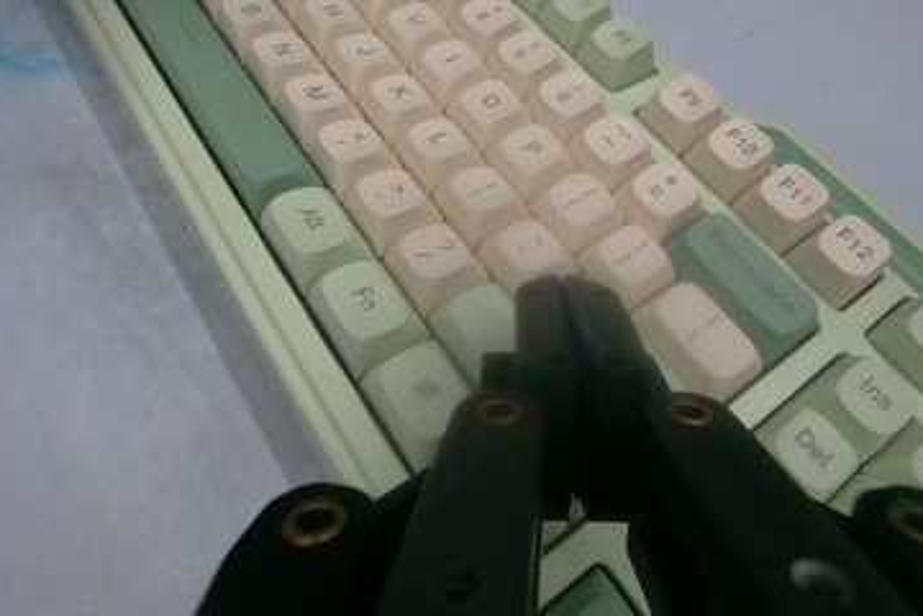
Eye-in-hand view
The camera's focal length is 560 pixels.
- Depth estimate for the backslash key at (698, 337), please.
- 0.119 m
